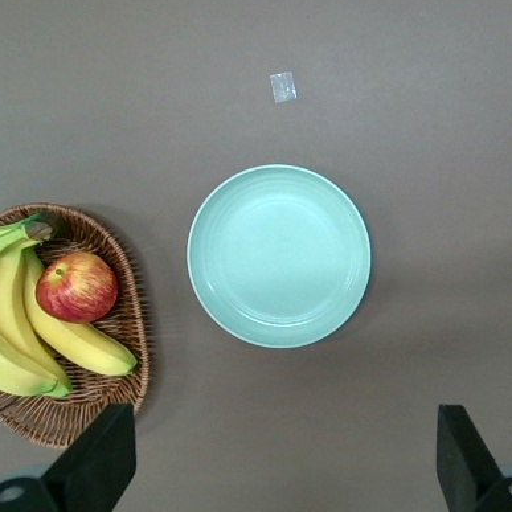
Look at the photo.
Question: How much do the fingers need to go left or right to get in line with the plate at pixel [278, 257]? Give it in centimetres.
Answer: left 3.6 cm

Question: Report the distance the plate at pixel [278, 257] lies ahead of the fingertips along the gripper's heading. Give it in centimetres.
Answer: approximately 40.1 cm

